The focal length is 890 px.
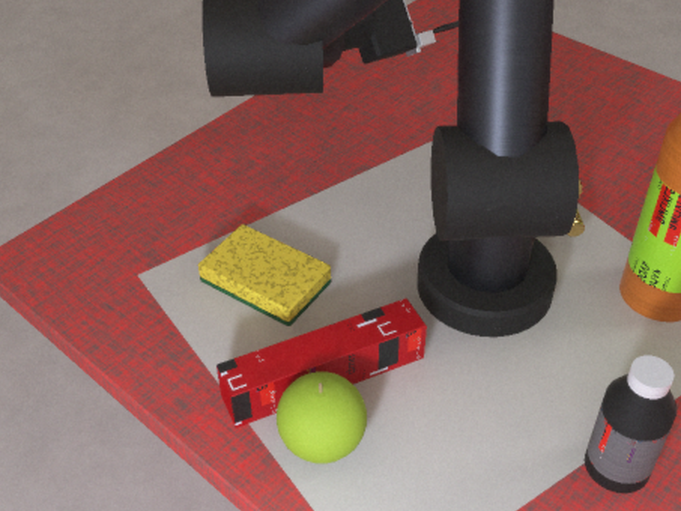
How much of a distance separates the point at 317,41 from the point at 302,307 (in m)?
0.250

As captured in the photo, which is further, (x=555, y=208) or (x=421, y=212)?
(x=421, y=212)

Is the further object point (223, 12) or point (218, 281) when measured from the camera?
point (218, 281)

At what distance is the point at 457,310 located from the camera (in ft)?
2.685

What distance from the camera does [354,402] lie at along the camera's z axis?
27.96 inches

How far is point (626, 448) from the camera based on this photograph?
2.222ft

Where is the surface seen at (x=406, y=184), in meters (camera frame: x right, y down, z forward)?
(0.074, -0.080, 0.997)

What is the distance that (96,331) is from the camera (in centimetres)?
84.4

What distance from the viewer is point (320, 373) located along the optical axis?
2.386ft

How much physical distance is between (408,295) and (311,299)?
95mm

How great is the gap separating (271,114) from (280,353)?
16.61 inches

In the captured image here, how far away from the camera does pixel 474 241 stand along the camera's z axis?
79.3 cm

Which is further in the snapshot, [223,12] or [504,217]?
[223,12]

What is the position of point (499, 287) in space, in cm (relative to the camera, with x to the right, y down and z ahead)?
(14.7, 3.0, 82.5)

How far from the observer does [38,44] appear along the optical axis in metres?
2.445

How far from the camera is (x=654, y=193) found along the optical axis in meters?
0.778

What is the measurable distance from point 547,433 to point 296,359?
0.222 meters
